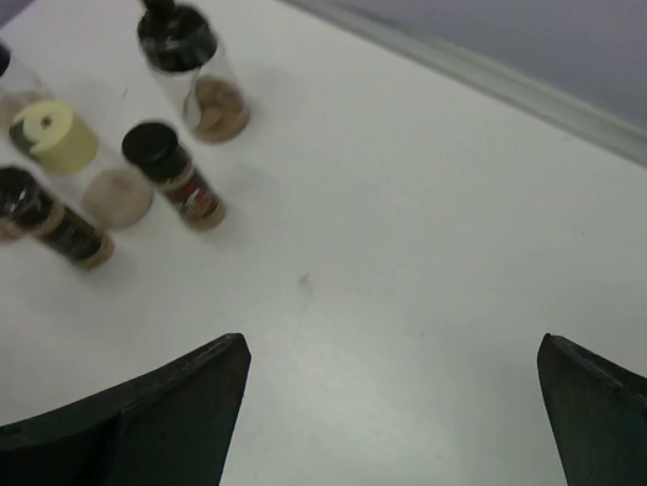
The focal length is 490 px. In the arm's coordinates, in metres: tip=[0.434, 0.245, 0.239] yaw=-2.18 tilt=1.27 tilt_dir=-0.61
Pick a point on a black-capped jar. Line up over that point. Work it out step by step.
Black-capped jar: at (154, 151)
Where the gripper would land: (402, 429)
Error right in the picture ≈ -0.170 m
Error up in the picture ≈ 0.177 m
Picture right, in the arm's axes = (cos(yaw), sin(yaw)) = (cos(-2.18), sin(-2.18)) = (-0.572, -0.820)
Picture up, in the arm's axes = (-sin(yaw), cos(yaw)) = (0.820, -0.572)
Move = error right · picture right + error up · picture up = -0.170 · (-0.572, -0.820) + 0.177 · (0.820, -0.572) = (0.242, 0.038) m
Goal = tip + move = (0.434, 0.245) + (0.242, 0.038) = (0.676, 0.283) m
Distance to move = √(0.242² + 0.038²) = 0.245 m
Lined up before moving (within 0.02 m)? 0.245 ≥ 0.02, so no
